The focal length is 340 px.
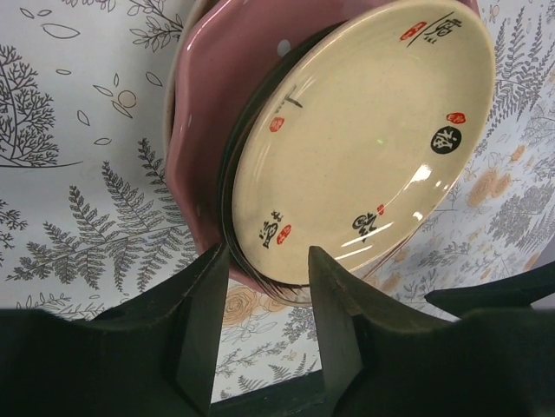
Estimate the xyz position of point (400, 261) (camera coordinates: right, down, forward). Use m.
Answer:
(0.132, 0.051, 0.345)

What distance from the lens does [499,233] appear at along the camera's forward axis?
45.4 centimetres

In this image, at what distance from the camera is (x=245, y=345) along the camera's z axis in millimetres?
279

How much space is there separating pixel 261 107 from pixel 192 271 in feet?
0.22

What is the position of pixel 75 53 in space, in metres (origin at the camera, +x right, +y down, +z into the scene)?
(-0.074, -0.060, 0.128)

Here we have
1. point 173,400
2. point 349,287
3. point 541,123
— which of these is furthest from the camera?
point 541,123

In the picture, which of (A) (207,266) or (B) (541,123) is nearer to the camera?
(A) (207,266)

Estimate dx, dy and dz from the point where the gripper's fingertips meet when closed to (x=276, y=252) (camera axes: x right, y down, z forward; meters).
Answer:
(0.004, 0.004, 0.032)

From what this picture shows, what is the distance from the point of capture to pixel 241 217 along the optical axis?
5.91 inches

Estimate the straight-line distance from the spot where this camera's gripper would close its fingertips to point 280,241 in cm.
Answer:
3.5

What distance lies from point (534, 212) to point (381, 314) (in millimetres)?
543

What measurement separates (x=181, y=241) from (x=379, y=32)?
14.3cm

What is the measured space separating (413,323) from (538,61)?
1.120 feet

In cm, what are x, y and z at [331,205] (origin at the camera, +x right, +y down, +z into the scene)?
(3.5, -0.4, 19.5)

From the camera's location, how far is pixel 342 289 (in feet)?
0.30

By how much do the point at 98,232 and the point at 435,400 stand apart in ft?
0.54

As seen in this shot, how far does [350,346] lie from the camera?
0.226ft

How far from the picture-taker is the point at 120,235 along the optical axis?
6.86 inches

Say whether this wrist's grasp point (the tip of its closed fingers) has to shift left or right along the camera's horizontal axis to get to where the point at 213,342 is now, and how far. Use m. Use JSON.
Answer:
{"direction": "left", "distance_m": 0.017}

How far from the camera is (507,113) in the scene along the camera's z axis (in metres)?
0.31

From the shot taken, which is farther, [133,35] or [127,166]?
[127,166]

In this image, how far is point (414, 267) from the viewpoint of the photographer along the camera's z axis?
37.0 cm

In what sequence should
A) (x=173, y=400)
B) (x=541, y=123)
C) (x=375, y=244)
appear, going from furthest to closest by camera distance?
(x=541, y=123) → (x=375, y=244) → (x=173, y=400)

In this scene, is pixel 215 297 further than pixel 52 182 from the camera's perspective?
No

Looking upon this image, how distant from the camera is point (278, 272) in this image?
18.3 cm

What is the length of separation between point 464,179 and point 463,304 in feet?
0.39

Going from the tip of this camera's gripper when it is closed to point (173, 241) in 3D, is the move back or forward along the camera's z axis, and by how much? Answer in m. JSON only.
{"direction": "forward", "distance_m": 0.043}
